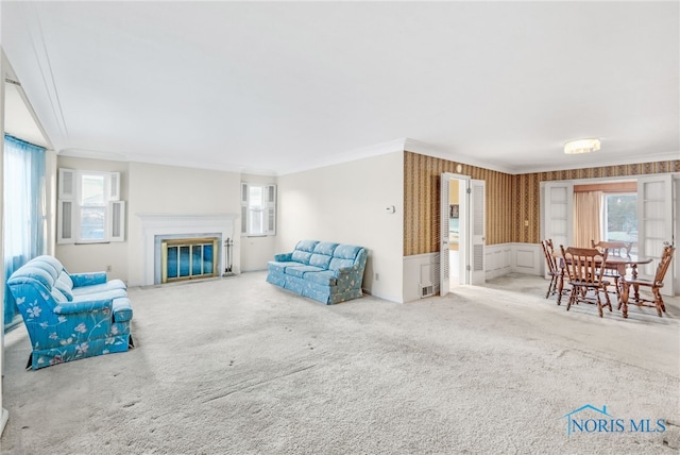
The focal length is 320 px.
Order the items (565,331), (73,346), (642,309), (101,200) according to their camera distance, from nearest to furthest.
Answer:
(73,346), (565,331), (642,309), (101,200)

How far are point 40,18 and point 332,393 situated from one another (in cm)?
318

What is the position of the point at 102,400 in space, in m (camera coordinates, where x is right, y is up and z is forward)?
(-1.76, -1.28, 2.37)

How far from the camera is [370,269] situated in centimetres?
557

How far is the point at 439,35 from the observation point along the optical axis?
2143mm

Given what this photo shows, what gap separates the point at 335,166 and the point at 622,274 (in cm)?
491

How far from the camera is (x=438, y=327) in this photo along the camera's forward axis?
12.9 feet

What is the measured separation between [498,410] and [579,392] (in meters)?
0.78

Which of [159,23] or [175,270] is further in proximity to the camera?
[175,270]

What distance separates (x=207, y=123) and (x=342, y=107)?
187cm

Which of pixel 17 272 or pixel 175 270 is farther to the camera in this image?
pixel 175 270

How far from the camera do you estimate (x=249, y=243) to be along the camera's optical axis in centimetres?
791

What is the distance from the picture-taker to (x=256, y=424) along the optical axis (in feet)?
6.88

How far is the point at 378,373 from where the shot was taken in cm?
278

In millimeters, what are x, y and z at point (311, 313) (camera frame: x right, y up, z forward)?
(-399, -1211, 4543)

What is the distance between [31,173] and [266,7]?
4.37 meters

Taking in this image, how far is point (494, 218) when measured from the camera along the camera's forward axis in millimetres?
7242

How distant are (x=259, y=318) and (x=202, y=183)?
397cm

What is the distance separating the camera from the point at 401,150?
4980 millimetres

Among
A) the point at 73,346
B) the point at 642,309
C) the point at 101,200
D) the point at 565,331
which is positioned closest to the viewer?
the point at 73,346

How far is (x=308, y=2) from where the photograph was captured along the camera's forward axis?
5.99ft

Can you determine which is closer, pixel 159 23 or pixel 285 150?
pixel 159 23

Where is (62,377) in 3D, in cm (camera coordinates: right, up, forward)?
(-233, -126, 269)
